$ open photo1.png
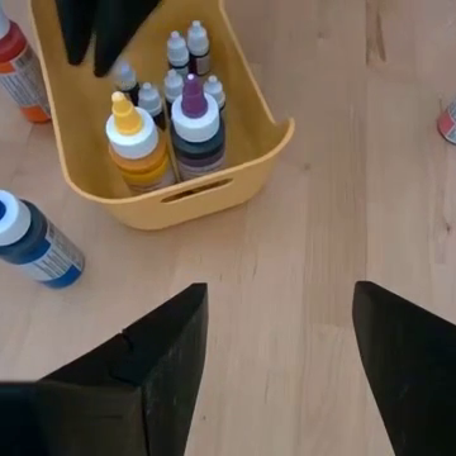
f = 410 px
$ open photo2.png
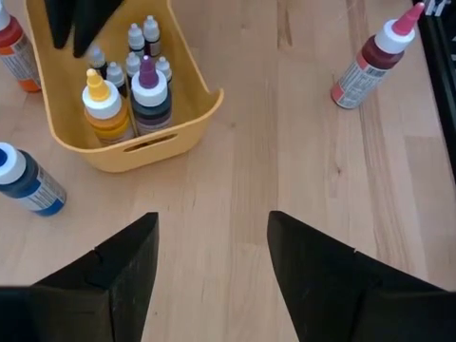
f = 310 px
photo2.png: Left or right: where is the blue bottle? left
